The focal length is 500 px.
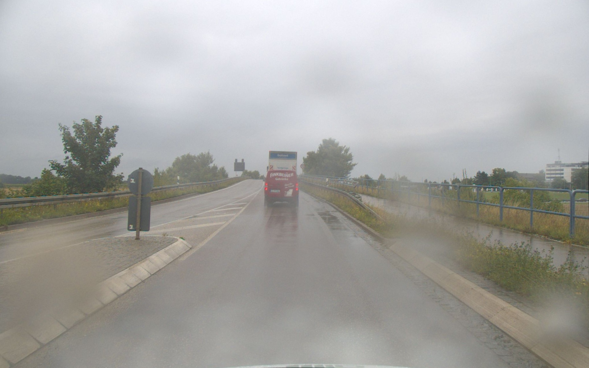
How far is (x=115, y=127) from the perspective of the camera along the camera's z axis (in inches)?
1267

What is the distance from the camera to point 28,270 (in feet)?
23.9

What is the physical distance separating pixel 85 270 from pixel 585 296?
6660 mm

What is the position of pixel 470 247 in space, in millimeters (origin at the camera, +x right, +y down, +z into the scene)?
(2977, 1114, 8640)

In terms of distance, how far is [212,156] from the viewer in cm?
7975

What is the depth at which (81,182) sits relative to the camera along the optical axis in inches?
1207

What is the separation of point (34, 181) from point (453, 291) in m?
22.3

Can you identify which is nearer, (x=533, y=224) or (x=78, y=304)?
(x=78, y=304)

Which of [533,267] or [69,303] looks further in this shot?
[533,267]

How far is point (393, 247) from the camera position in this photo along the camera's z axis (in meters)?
11.6

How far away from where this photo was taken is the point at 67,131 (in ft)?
101

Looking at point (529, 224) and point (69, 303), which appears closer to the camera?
point (69, 303)

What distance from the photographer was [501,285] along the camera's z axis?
6.82m

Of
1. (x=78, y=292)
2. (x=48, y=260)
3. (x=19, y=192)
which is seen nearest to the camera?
(x=78, y=292)

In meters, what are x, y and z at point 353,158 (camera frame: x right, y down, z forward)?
(8.23, -3.22, 75.11)

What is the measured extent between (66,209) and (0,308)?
52.0 feet

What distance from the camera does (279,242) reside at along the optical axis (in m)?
25.4

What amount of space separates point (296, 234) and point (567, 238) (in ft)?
49.9

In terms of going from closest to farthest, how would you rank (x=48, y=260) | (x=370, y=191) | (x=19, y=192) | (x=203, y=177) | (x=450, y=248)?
(x=48, y=260)
(x=450, y=248)
(x=19, y=192)
(x=370, y=191)
(x=203, y=177)

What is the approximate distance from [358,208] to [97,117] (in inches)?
723

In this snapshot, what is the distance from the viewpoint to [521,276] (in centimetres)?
639

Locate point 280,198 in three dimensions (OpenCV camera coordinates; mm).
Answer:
(-976, 874, 25525)

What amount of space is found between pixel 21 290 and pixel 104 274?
136 cm
